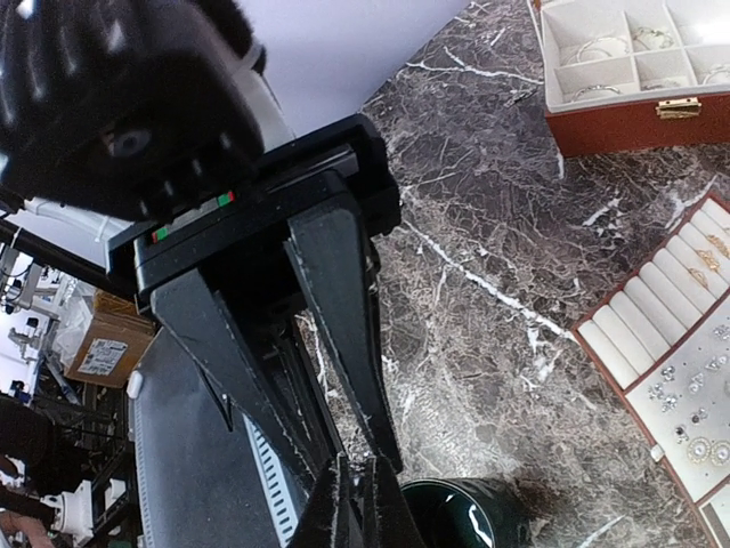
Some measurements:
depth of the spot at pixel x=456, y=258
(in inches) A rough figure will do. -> 14 inches
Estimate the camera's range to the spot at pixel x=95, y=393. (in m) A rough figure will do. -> 3.16 metres
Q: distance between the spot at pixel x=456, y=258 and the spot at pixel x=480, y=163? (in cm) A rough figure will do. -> 11 centimetres
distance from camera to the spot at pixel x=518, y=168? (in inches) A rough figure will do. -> 14 inches
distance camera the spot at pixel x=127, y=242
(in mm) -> 113 millimetres
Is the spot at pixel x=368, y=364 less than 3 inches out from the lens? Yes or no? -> no
